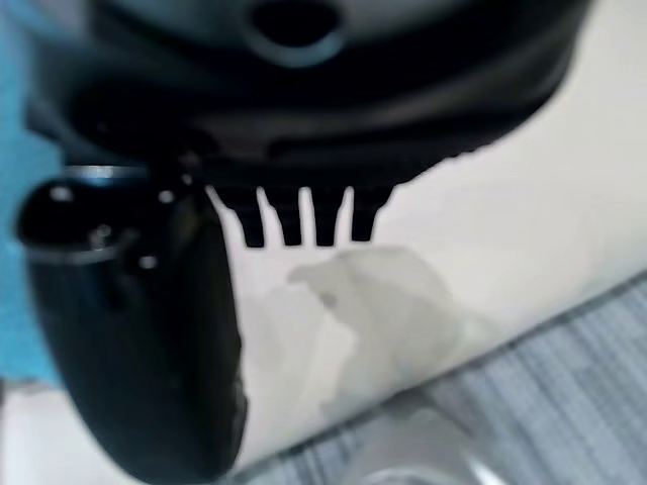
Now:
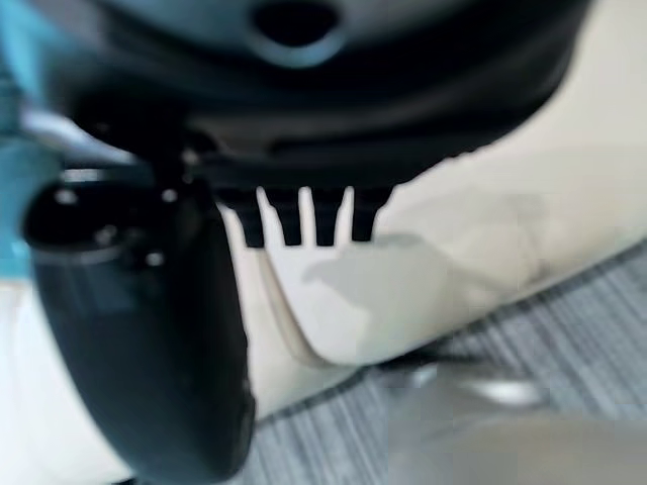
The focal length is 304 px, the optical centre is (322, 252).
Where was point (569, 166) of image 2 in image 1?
hidden
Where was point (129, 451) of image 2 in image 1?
on the gripper
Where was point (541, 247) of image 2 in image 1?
hidden
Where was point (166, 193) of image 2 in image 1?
on the gripper
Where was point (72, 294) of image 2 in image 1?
on the gripper
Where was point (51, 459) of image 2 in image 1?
out of view
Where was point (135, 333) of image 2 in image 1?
on the gripper
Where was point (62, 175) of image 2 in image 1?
on the gripper
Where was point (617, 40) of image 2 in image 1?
[260, 303]
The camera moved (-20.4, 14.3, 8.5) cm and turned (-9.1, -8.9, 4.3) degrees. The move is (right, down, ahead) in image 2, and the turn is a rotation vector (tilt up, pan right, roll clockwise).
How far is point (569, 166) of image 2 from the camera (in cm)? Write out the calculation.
In image 1: hidden, so can't triangulate
Depth ≈ 21.0 cm
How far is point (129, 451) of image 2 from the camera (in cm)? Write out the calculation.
In image 1: it moves with the camera, so can't triangulate
Depth ≈ 8.3 cm
